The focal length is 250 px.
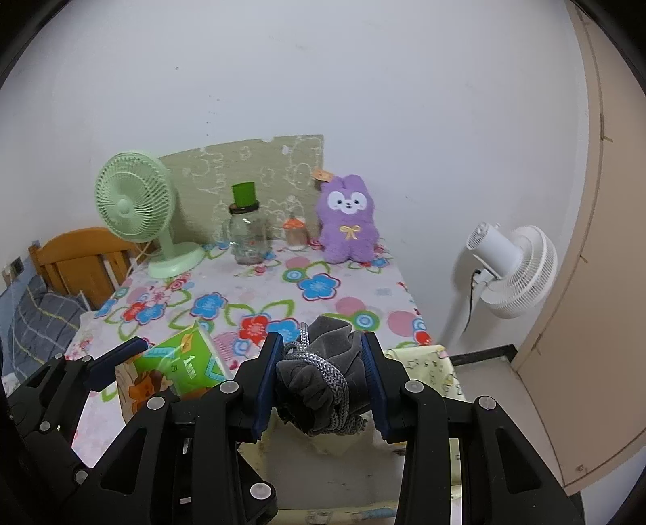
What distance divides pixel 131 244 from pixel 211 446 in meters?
0.829

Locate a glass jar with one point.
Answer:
[246, 230]

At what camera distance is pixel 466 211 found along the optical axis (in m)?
0.646

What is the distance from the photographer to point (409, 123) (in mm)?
519

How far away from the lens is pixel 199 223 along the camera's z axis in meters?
0.654

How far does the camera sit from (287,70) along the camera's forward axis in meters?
0.441

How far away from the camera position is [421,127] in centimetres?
52.2

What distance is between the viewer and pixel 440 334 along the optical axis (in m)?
0.923

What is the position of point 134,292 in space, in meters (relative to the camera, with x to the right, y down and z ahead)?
(-0.456, 0.037, 0.483)

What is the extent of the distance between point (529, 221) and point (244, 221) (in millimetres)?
934

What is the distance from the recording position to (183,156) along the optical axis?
545mm

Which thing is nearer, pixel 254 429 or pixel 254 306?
pixel 254 429

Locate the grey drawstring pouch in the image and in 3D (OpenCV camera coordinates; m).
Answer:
(319,376), at (-0.001, 0.038, 0.090)

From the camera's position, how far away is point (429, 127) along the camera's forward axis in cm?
52.1

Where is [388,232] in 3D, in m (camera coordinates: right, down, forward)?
(0.191, -0.128, 0.684)

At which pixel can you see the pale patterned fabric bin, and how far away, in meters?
(428, 364), 0.233 meters

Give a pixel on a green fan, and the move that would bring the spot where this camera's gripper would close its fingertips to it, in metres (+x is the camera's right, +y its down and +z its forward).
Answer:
(137, 202), offset (-0.371, -0.187, 0.257)

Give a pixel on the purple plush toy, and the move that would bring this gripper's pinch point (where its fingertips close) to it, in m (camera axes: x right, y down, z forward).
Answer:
(349,218), offset (0.062, -0.165, 0.409)

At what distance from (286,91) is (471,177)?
554 millimetres

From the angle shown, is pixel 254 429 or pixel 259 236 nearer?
pixel 254 429

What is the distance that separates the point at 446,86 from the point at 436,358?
66.1 centimetres

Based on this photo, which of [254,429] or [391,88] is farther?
[391,88]
